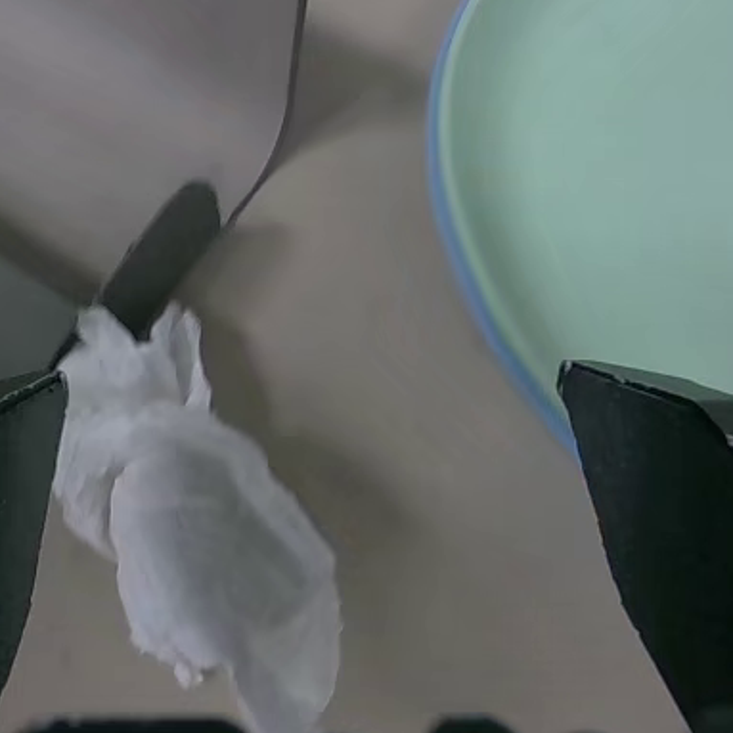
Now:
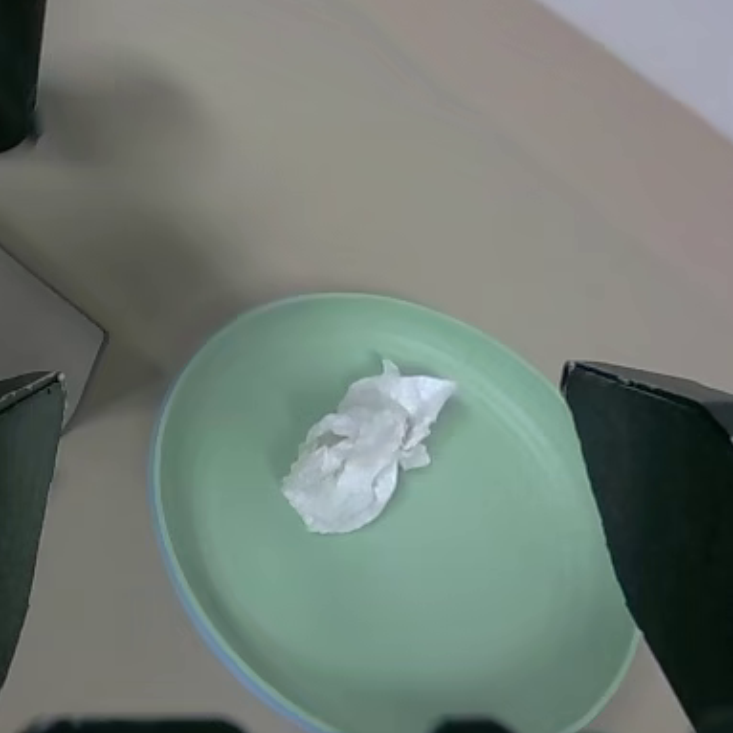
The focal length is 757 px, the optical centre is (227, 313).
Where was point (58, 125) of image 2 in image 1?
out of view
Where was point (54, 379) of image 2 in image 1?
on the gripper
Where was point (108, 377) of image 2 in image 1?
[324, 68]
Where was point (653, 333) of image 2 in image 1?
out of view
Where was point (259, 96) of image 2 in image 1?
out of view
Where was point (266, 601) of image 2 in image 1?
hidden
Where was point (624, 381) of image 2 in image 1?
on the gripper
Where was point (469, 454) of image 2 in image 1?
out of view
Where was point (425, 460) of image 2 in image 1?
out of view
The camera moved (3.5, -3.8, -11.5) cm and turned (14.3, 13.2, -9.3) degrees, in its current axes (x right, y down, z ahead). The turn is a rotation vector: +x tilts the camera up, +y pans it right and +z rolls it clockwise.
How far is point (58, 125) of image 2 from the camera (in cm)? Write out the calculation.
Same point in image 1: out of view, so can't triangulate
Depth by eye ≈ 39.3 cm
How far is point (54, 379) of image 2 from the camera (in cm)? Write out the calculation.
Same point in image 1: it moves with the camera, so can't triangulate
Depth by eye ≈ 10.4 cm
